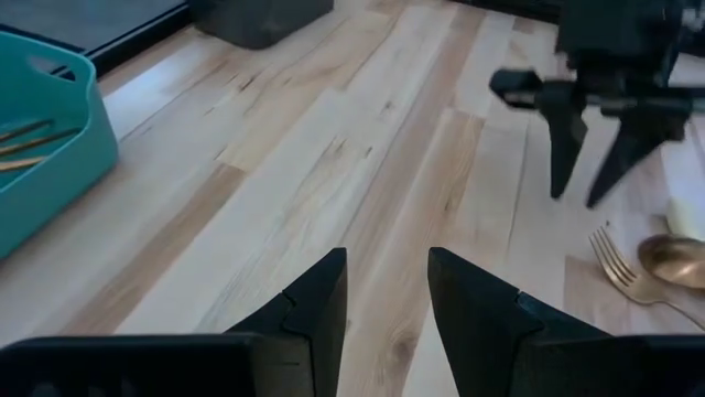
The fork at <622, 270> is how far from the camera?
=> 10.5 inches, roughly.
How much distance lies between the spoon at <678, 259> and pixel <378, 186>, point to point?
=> I get 9.1 inches.
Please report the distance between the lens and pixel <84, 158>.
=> Pixel <84, 158> sits about 10.4 inches away.
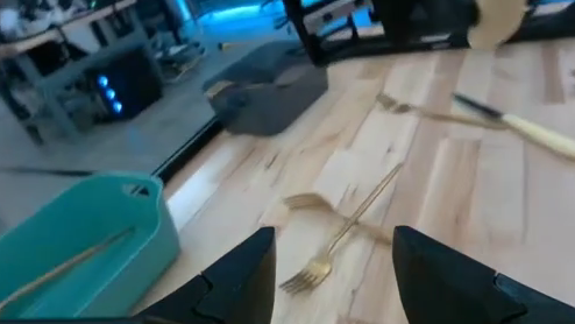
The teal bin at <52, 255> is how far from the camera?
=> 16.3 inches, roughly.
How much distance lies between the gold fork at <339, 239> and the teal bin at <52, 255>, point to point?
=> I get 12.3 inches.
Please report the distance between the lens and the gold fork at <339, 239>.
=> The gold fork at <339, 239> sits about 14.2 inches away.
